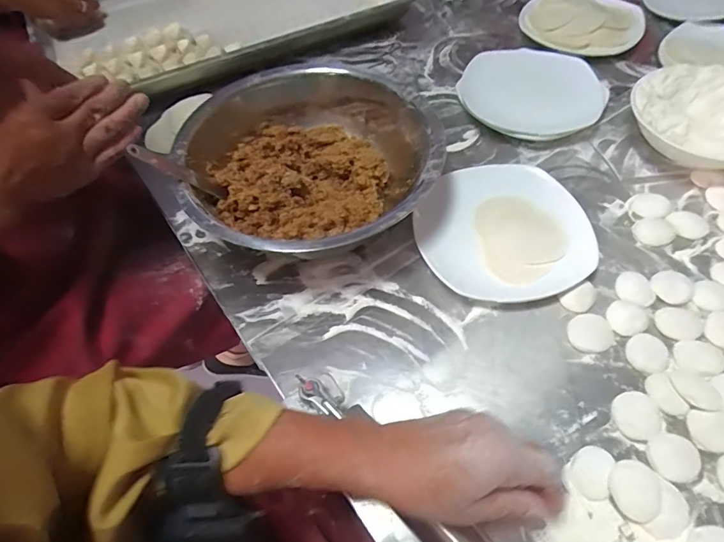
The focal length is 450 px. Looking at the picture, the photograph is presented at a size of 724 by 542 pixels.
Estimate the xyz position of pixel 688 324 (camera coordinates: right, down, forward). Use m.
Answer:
(0.305, 0.050, 0.419)

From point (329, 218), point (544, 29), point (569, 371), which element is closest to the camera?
point (569, 371)

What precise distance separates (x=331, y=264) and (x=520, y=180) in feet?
0.758

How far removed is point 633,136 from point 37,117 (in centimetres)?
66.6

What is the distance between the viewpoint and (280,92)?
1.894 ft

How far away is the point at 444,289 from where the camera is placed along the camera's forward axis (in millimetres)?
456

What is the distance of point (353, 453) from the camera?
0.880 ft

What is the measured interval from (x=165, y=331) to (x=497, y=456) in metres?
0.474

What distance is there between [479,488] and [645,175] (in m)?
0.451

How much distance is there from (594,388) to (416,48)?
557 millimetres

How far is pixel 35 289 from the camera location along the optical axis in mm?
487

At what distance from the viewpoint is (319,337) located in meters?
0.438

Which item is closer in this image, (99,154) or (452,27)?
(99,154)

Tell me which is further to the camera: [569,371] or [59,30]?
[59,30]

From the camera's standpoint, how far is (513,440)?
10.82 inches

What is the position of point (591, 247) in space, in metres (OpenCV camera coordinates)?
(0.234, -0.024, 0.458)

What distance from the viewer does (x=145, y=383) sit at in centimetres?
29.5

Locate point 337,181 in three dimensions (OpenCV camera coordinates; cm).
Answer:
(-2.9, -10.5, 52.6)

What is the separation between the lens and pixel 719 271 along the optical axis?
450 millimetres

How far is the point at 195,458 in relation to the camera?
0.265m

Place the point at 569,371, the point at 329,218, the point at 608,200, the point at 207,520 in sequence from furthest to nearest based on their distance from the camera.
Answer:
the point at 608,200, the point at 329,218, the point at 569,371, the point at 207,520

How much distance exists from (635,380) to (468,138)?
34.4 cm
